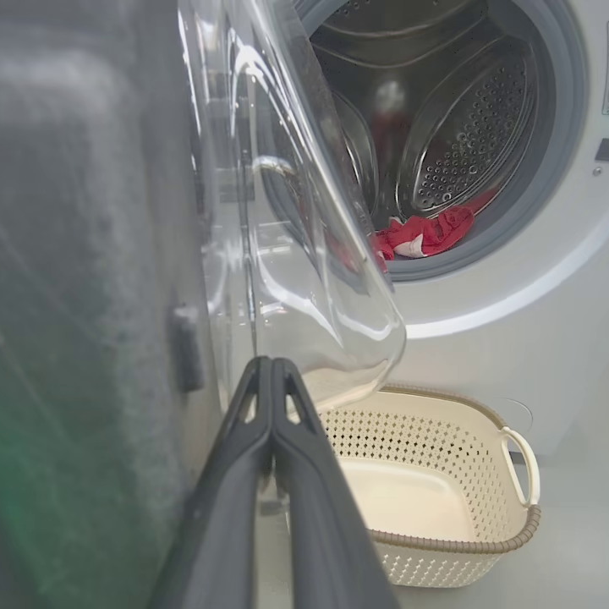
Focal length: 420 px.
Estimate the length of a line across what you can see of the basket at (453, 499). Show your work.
Physical span: about 23.6 cm
Edges: (406, 388), (485, 573)
Span in pixels = sqrt((485 - 406)^2 + (573 - 388)^2) = 201 px
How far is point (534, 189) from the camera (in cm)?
44.3
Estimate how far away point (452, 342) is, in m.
0.544
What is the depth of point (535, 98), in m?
0.402
